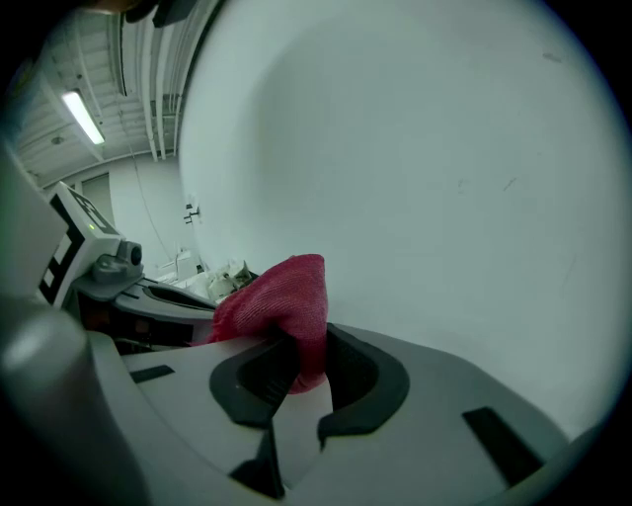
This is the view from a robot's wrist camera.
sensor-to-point 324,213 distance (centimetres) = 22.6
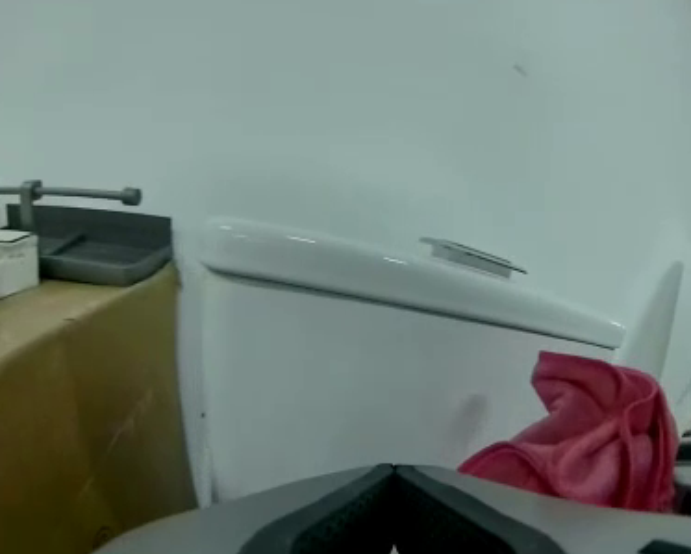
sensor-to-point 191,334 distance (centimetres) = 35.9
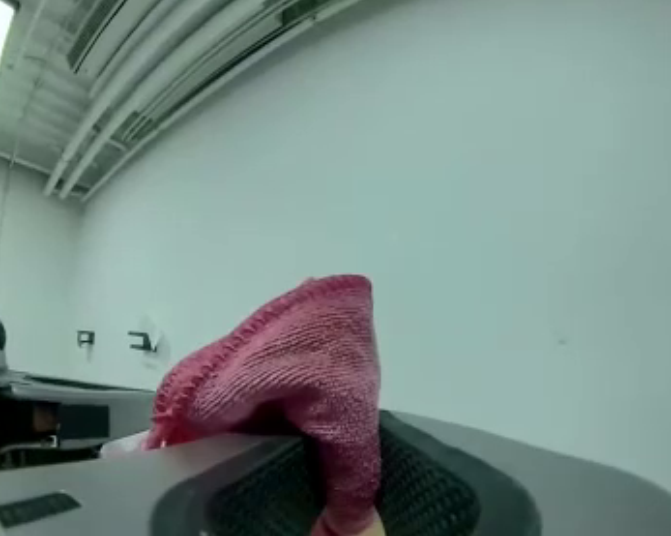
sensor-to-point 414,316 distance (centimetres) = 77.3
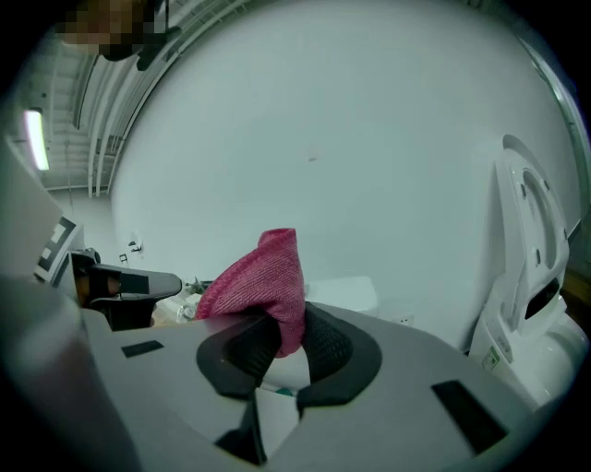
sensor-to-point 170,179 distance (centimetres) = 64.1
